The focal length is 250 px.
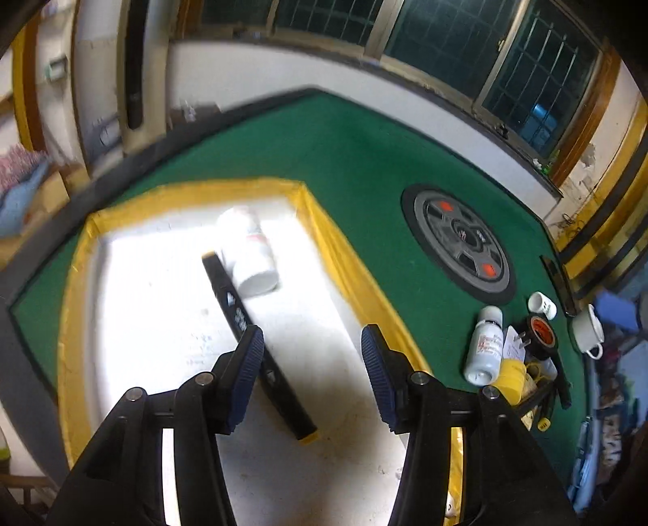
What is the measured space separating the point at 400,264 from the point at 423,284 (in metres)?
0.03

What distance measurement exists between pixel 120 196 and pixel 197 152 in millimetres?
125

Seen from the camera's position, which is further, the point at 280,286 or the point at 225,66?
the point at 225,66

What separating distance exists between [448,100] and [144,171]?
1.36 m

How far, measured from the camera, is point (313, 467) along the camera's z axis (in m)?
0.12

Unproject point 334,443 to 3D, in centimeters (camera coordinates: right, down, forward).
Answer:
(1.4, 11.3, 12.8)

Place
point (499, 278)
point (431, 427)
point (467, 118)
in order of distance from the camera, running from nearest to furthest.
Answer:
point (431, 427), point (499, 278), point (467, 118)

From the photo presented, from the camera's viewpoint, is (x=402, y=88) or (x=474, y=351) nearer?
(x=474, y=351)

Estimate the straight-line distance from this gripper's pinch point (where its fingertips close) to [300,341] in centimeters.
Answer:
4.1

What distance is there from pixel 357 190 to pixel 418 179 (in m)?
0.15

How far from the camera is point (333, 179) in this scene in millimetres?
319

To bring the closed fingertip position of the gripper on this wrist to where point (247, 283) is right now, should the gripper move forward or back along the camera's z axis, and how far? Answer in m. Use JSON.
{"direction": "forward", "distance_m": 0.028}

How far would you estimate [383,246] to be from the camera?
0.26m

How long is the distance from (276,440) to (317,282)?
12.0 cm

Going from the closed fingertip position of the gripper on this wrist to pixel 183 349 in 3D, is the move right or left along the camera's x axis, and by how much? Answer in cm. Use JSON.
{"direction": "left", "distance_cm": 8.2}

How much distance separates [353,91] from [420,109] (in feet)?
1.19

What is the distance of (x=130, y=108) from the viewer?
100.9 cm

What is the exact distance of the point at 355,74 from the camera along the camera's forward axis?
1.00 m

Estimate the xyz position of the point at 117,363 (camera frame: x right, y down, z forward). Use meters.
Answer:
(-0.127, 0.064, 0.117)

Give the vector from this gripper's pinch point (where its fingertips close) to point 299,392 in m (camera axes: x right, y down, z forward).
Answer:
(-0.007, 0.046, 0.015)

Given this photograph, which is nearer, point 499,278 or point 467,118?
point 499,278

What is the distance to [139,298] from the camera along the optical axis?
147 millimetres

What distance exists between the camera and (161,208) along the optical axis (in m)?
0.18

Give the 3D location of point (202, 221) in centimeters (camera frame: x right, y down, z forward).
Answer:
(-9.1, -3.7, 19.2)

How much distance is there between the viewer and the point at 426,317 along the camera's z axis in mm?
217

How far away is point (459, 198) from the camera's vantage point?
404 mm

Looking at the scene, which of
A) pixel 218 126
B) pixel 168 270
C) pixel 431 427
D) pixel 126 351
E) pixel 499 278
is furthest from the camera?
pixel 218 126
